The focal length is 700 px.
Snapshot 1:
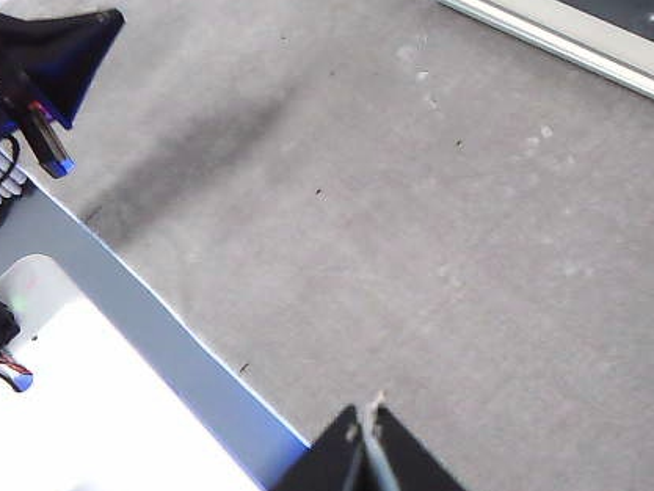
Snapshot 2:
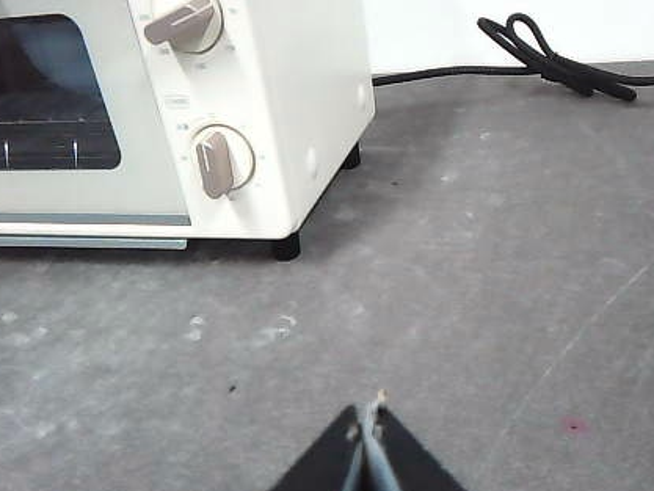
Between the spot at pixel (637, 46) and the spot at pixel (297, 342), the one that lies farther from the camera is the spot at pixel (637, 46).
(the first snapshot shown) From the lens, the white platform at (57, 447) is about 0.544m away.
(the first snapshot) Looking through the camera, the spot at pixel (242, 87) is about 0.670m away.
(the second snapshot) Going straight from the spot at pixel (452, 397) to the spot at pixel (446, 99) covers 0.418m.
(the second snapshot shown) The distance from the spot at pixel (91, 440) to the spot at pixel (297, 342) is 0.107m.
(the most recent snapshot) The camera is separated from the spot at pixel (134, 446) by 0.315m.
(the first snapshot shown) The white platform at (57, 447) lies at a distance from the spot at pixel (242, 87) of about 0.350m.
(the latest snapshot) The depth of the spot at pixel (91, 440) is 0.323m.
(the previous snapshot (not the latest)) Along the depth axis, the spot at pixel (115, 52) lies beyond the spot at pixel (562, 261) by 0.244m.
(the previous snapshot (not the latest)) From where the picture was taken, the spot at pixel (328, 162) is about 0.601m away.
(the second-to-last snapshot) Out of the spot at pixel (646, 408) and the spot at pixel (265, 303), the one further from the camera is the spot at pixel (265, 303).
